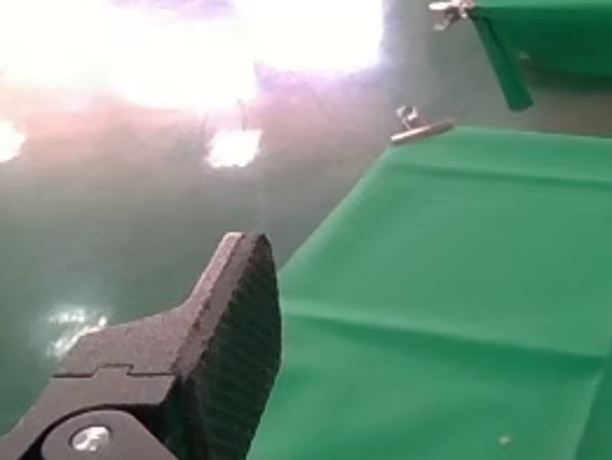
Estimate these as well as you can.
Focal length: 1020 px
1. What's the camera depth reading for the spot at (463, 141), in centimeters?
107.8 centimeters
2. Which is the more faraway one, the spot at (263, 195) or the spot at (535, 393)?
The spot at (263, 195)
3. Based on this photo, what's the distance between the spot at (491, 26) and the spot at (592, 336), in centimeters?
77.4 centimeters
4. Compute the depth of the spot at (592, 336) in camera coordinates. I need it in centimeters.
80.8 centimeters
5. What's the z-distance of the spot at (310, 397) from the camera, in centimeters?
79.8 centimeters
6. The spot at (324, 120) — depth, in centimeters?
274.0 centimeters
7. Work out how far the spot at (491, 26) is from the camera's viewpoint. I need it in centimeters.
147.7 centimeters
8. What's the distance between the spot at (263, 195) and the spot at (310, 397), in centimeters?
169.4 centimeters
